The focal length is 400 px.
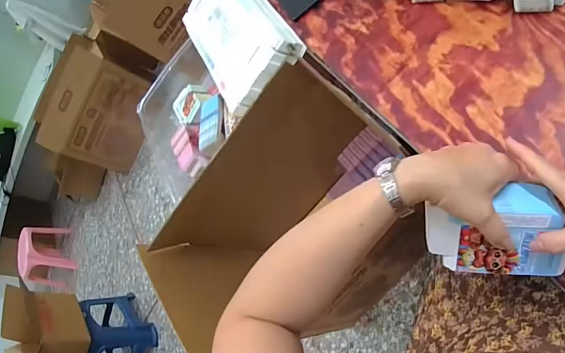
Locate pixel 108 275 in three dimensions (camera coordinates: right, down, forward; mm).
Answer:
(-1042, 507, 2056)

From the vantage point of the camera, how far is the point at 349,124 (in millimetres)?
1053

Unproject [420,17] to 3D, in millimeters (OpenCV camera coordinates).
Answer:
(221, -281, 618)

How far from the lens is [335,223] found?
31.5 centimetres

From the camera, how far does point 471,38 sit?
1.801ft

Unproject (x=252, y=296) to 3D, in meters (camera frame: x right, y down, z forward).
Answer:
(-0.029, 0.096, 0.317)

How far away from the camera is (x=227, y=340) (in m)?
0.304

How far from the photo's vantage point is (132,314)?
1.855 metres

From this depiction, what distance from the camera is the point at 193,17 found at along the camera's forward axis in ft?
3.194

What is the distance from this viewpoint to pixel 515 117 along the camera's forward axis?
0.482 metres

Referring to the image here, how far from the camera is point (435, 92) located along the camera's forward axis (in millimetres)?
567

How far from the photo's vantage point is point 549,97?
458 millimetres
